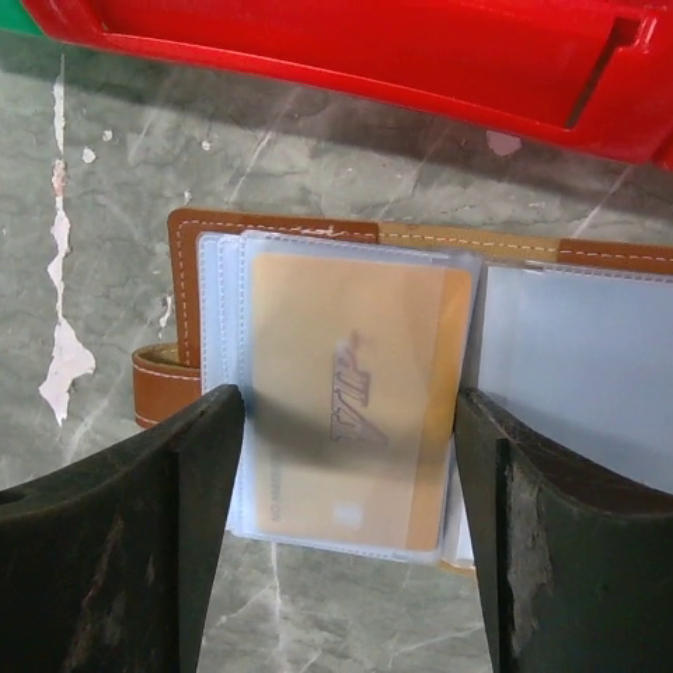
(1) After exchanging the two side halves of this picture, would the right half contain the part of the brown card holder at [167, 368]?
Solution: Yes.
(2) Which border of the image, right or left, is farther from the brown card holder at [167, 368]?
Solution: Right.
